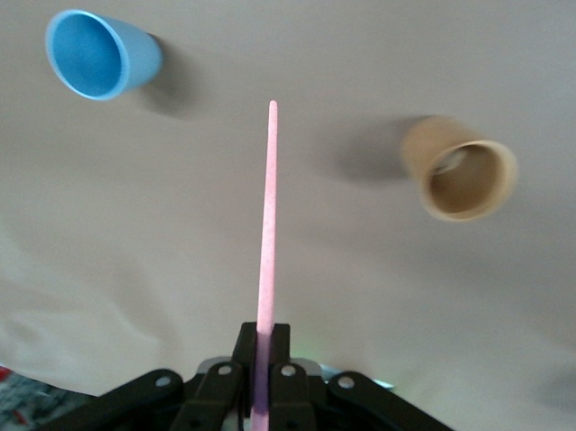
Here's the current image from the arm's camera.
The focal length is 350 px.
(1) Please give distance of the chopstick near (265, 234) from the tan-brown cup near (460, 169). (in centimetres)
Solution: 31.8 centimetres
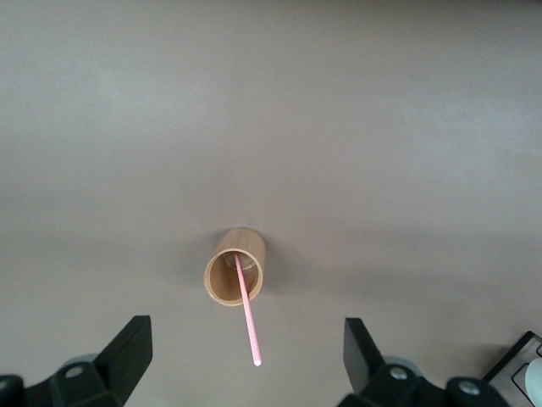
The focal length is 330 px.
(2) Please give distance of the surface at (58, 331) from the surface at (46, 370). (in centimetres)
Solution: 8.6 centimetres
